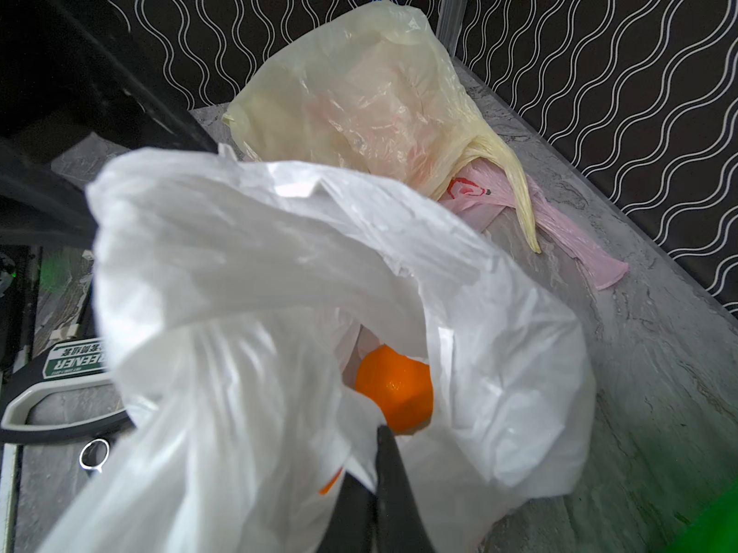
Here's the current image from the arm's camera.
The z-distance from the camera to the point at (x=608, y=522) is 26.1 cm.
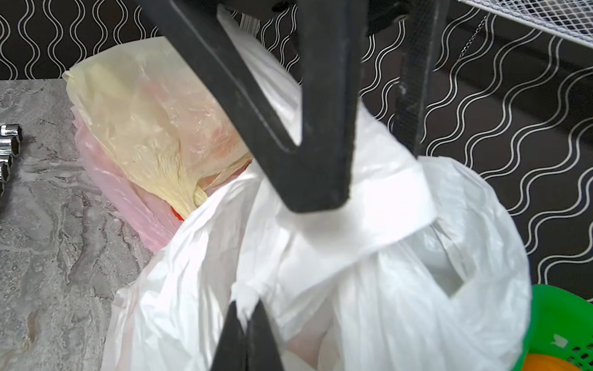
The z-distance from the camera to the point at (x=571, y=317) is 39.6 cm.
